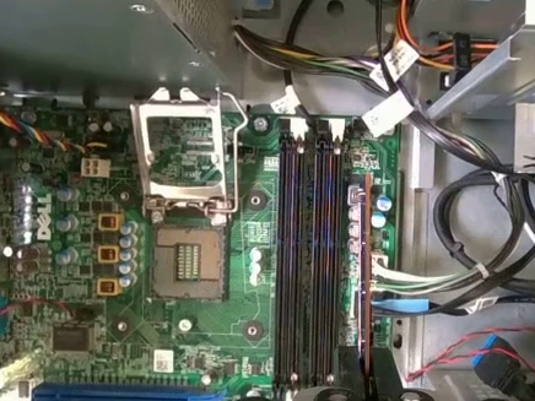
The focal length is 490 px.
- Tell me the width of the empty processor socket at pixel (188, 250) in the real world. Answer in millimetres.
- 40 mm
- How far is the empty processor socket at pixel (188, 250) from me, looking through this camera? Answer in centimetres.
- 27.7 cm
